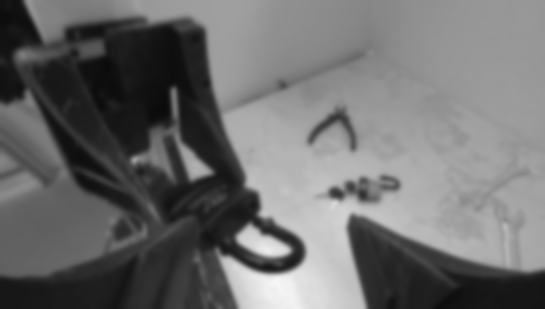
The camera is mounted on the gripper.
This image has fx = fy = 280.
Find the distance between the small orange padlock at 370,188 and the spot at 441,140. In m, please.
~0.240 m
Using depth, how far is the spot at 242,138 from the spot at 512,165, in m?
~0.615 m
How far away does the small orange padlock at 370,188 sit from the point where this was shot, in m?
~0.567 m
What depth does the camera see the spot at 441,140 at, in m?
~0.654 m
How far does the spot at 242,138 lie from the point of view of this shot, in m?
~0.747 m
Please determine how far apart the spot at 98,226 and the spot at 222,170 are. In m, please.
~0.547 m
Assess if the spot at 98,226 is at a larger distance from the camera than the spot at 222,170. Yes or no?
Yes
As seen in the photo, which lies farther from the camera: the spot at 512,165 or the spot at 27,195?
The spot at 27,195
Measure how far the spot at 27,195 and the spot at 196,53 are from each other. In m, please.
~0.785 m
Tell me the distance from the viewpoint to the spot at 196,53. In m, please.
~0.198 m
